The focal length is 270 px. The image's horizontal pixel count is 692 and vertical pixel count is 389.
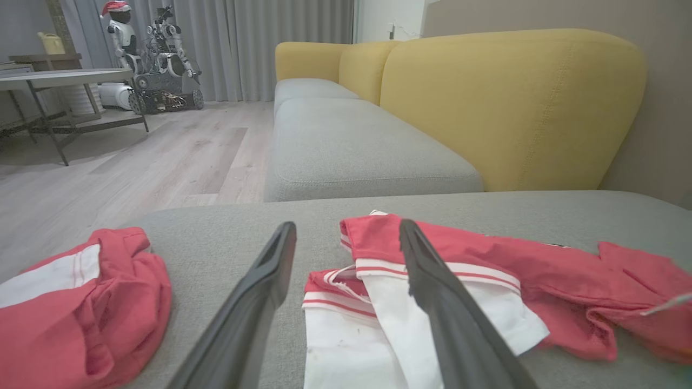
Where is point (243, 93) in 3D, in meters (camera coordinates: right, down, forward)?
(-1.332, -1.449, 3.371)

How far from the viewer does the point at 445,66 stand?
916mm

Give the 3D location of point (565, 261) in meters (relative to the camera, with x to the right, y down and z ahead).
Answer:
(0.204, 0.051, 0.238)

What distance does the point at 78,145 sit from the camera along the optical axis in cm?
171.1

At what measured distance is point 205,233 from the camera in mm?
351

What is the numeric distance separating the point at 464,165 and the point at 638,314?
0.56 m

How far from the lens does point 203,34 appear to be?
2.97 m

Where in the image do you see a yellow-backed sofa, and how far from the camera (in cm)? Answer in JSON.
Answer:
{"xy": [507, 103], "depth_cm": 66.0}

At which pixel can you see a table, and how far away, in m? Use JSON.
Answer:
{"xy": [60, 79], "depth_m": 1.317}

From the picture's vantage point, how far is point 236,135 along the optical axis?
2.06 meters

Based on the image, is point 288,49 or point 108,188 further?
point 288,49

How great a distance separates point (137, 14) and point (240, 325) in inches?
162.11

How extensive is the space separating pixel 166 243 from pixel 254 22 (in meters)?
3.58

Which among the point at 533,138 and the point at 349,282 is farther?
the point at 533,138

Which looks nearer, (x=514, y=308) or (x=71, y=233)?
(x=514, y=308)

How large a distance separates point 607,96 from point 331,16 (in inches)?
133.27

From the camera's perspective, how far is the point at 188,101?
9.121 feet

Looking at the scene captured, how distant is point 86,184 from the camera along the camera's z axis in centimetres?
123.2

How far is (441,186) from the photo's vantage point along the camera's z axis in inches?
26.01
